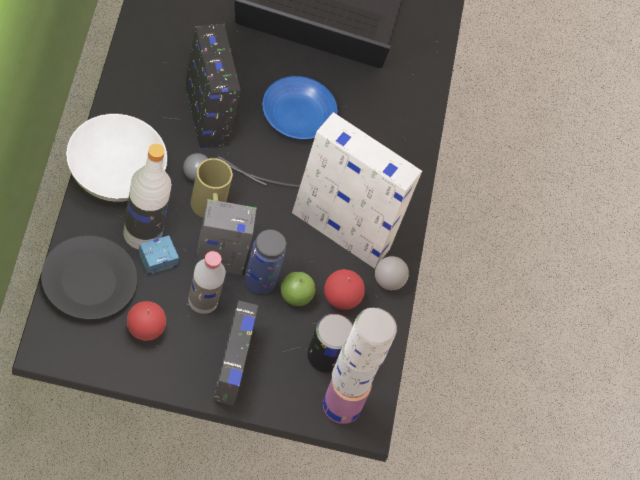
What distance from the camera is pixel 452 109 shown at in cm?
466.2

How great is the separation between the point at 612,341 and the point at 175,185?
1.428 meters

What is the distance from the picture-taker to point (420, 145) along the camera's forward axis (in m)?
3.616

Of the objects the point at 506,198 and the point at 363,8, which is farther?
the point at 506,198

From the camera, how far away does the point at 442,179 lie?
14.899 feet

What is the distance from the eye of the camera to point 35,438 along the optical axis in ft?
13.069

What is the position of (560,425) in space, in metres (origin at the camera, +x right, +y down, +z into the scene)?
(0.589, 0.455, 4.235)

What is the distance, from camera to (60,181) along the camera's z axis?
14.236ft

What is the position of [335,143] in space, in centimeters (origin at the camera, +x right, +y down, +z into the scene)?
(2.9, -18.0, 322.0)

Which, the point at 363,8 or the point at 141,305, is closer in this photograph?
the point at 141,305

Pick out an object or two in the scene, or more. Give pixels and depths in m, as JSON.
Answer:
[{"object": "mug", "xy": [210, 184], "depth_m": 3.453}]

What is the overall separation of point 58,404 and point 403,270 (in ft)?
3.487

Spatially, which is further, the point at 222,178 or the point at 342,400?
the point at 222,178

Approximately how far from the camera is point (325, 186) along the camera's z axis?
3340 millimetres

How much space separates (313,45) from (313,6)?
108 mm

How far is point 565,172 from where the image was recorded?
4621 mm

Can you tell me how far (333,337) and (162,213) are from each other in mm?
403

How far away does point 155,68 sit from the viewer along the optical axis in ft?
11.808
